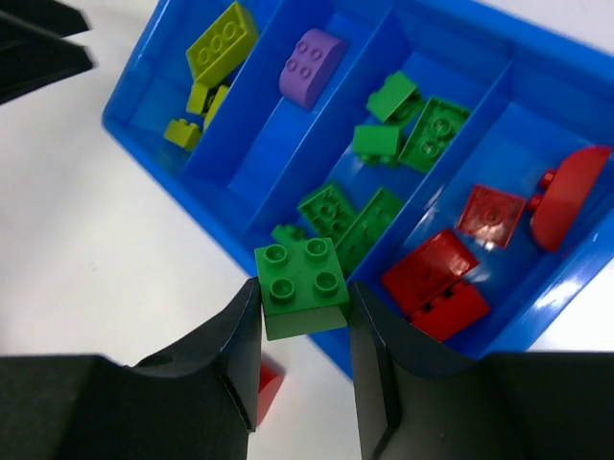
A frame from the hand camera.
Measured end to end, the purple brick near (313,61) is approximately six centimetres.
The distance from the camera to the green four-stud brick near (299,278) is fourteen centimetres.
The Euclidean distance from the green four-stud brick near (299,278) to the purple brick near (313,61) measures twenty-two centimetres.
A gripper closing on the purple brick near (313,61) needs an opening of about four centimetres.
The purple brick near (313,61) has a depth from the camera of thirty centimetres.
